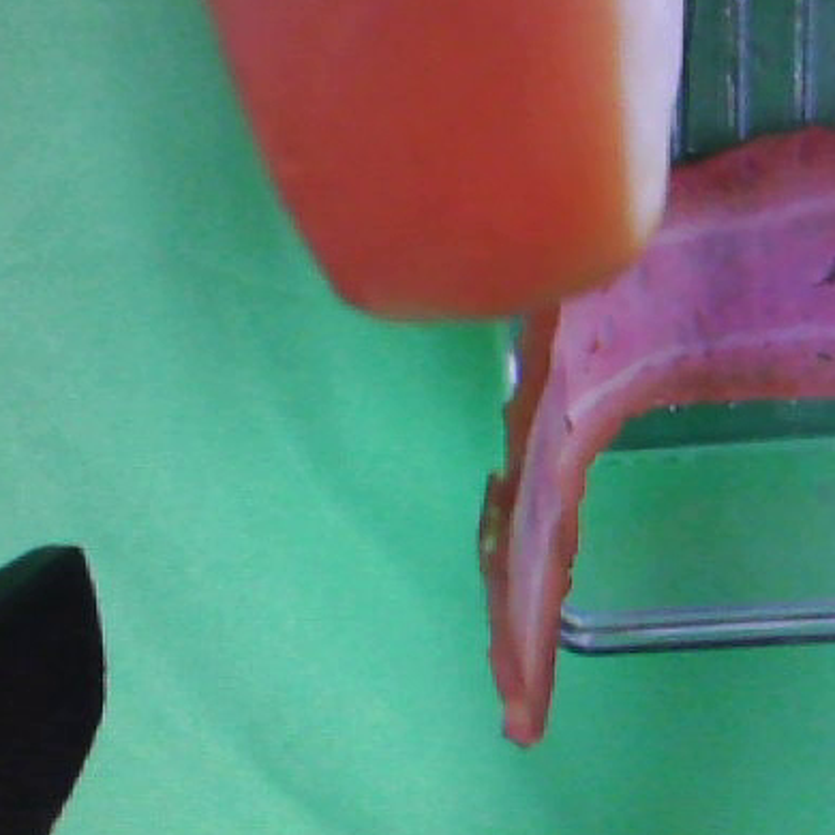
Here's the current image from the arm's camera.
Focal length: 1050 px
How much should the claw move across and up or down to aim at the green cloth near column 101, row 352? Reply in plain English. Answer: The gripper is lined up with the green cloth near column 101, row 352 once it moves 0.075 m to the left and 0.001 m up.
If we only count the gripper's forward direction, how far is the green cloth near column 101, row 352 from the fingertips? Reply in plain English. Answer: The forward offset of the green cloth near column 101, row 352 from the gripper's fingertips along the gripper's pointing direction is 0.079 m.
